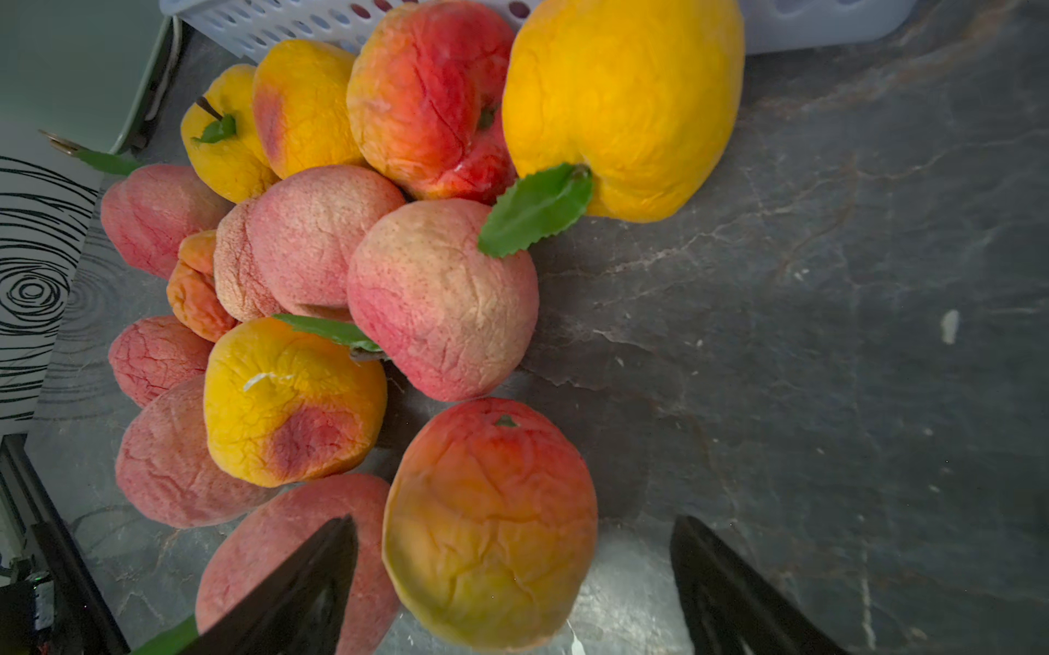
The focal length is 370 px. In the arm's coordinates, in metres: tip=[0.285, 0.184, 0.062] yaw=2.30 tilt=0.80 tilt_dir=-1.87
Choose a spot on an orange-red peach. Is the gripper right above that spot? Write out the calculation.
Orange-red peach: at (487, 522)
Going straight down, the gripper lands at: (515, 534)
Offset right in the image ~ -0.004 m
Offset up in the image ~ 0.005 m
Image right, in the arm's axes = (cos(yaw), sin(yaw)) = (cos(2.30), sin(2.30)) = (-0.666, 0.746)
Image up, in the arm's axes = (-sin(yaw), cos(yaw)) = (-0.746, -0.666)
Move = offset right * image right + offset up * image up = -0.004 * (-0.666, 0.746) + 0.005 * (-0.746, -0.666) = (-0.001, -0.006) m
Goal = tip + move = (0.285, 0.184) + (-0.001, -0.006) = (0.284, 0.178) m
Length of the move = sqrt((-0.001)**2 + (-0.006)**2) = 0.006 m
Lined up (within 0.02 m)? 0.006 < 0.02, so yes
